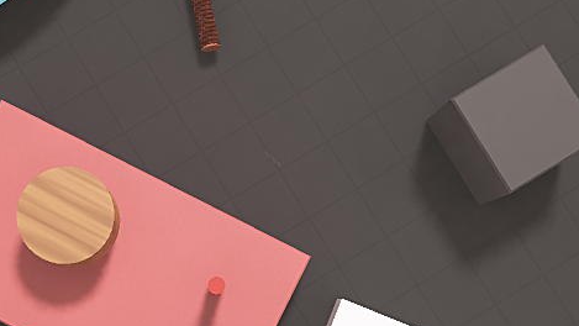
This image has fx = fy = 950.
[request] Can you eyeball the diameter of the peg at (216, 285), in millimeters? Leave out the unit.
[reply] 5
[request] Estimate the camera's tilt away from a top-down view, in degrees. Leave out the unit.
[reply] 10
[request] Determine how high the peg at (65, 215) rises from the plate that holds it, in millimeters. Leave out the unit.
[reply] 17
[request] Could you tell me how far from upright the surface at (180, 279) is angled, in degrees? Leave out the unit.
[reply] 90
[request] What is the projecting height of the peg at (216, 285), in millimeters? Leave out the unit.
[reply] 19
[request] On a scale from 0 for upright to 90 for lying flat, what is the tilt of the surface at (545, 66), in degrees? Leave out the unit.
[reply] 90
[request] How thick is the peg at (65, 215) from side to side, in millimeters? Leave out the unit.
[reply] 25
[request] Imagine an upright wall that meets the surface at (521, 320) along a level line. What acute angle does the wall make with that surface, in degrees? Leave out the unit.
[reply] 90
